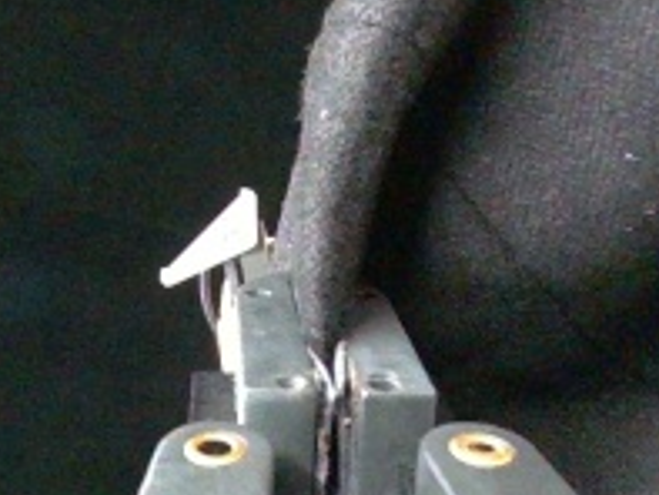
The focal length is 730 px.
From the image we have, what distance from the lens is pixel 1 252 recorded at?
4.016ft

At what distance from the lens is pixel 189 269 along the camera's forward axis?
1.612ft

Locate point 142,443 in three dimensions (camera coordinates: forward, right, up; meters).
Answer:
(1.421, -0.380, -0.397)

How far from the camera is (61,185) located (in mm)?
1253

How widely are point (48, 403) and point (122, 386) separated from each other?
0.143m

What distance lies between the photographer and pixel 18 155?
1.208m

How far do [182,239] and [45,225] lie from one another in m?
0.257

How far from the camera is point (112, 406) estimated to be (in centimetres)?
137.5

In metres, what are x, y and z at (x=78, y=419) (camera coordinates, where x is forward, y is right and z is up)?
(1.351, -0.487, -0.335)

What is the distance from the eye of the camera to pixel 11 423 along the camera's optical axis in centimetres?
129.1

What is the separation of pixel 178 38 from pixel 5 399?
735mm

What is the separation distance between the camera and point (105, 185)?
4.228 feet

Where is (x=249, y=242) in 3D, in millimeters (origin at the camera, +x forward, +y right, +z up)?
(492, -55, 3)

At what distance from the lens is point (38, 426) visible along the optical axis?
1315 mm

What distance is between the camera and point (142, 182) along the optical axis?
1318 mm
